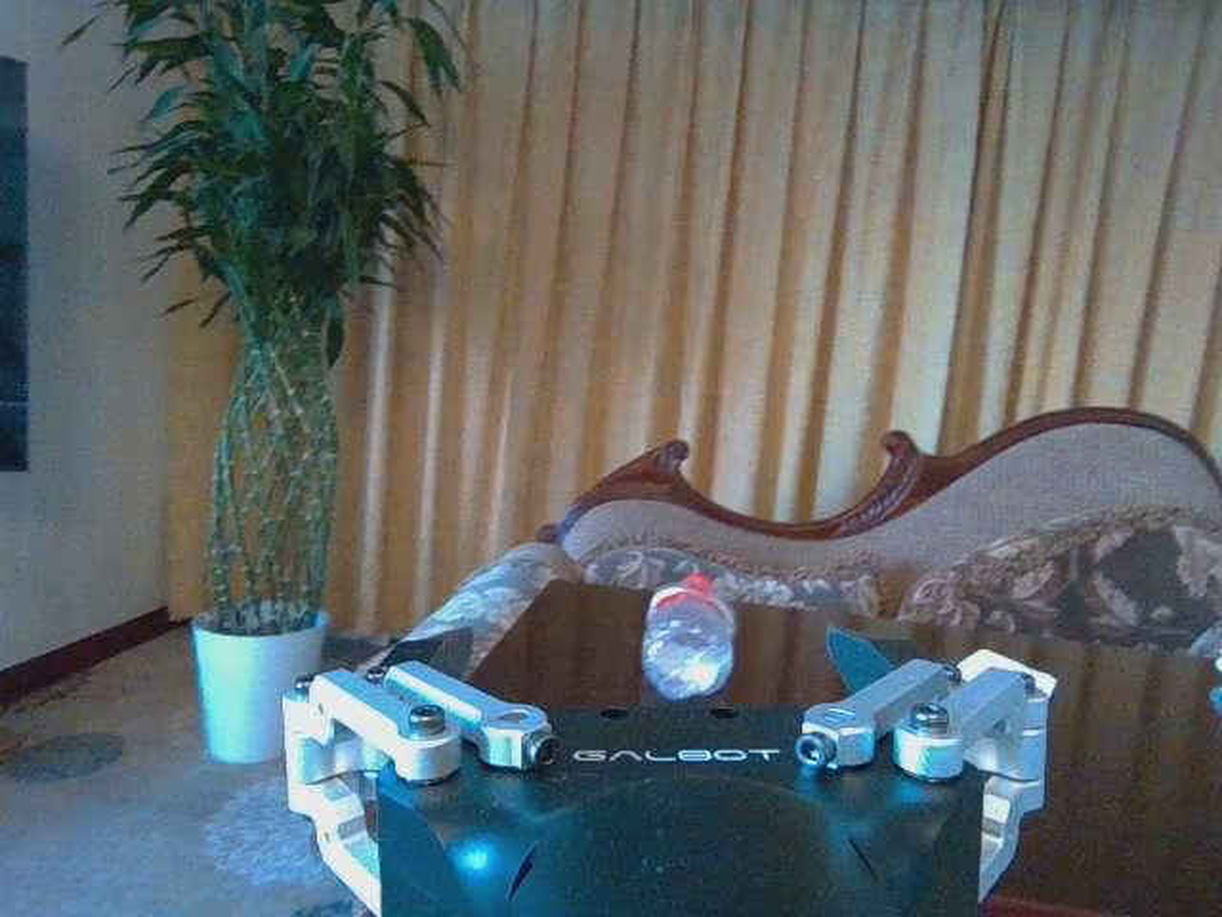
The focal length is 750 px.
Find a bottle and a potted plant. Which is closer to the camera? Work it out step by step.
Bottle: at (690, 621), depth ≈ 53.4 cm
Potted plant: at (273, 157), depth ≈ 173.8 cm
Compare the depths: 53.4 < 173.8
Closer: bottle
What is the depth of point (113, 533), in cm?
245.9
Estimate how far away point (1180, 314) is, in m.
2.330
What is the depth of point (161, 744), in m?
1.960
